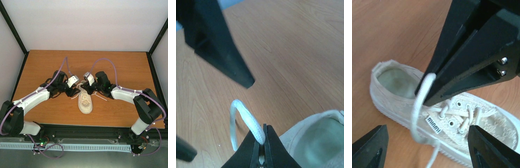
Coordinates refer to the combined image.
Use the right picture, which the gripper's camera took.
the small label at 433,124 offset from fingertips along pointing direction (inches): 2.5
